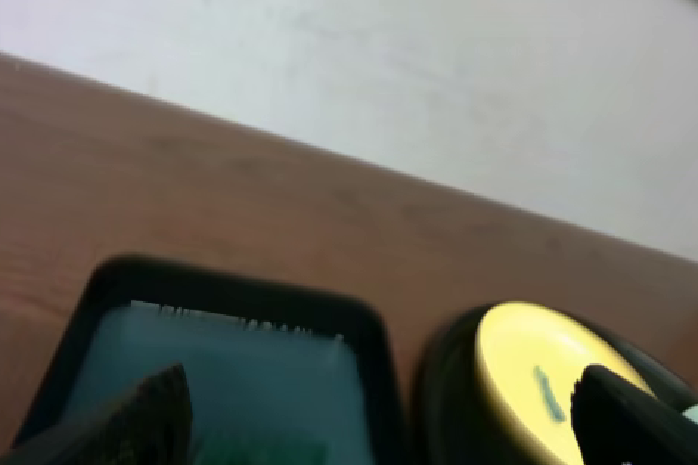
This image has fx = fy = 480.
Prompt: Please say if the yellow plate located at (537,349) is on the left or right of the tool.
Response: Right.

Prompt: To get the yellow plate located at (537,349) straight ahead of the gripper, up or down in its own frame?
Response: Down.

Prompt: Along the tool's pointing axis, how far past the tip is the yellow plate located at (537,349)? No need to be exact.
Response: 11 in.

